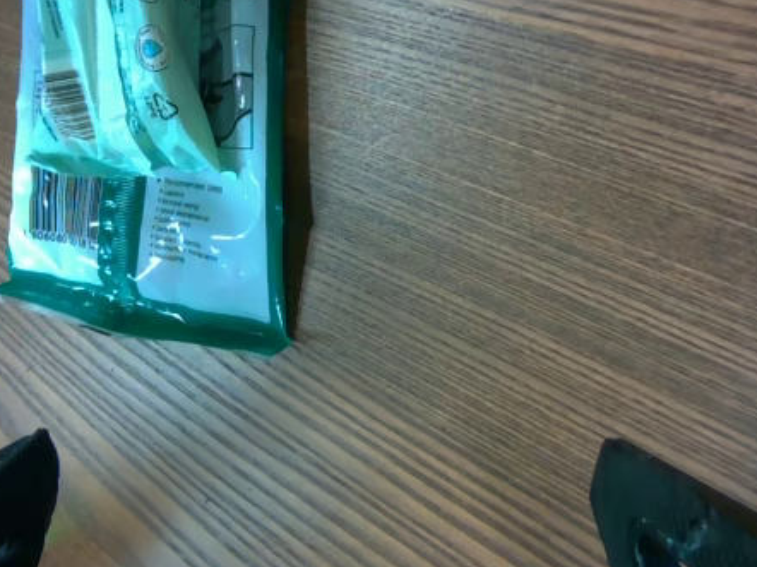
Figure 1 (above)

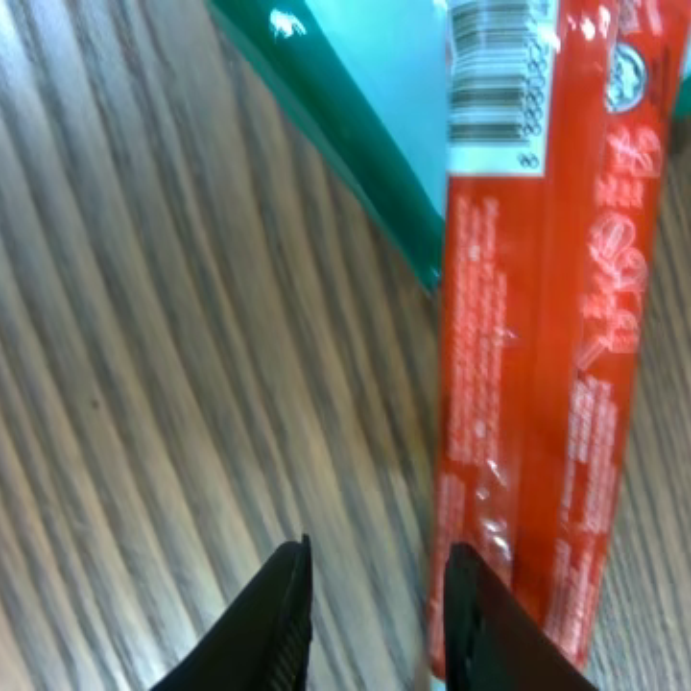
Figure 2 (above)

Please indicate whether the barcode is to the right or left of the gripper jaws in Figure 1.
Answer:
Left
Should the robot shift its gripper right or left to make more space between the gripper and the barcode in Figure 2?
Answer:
Left
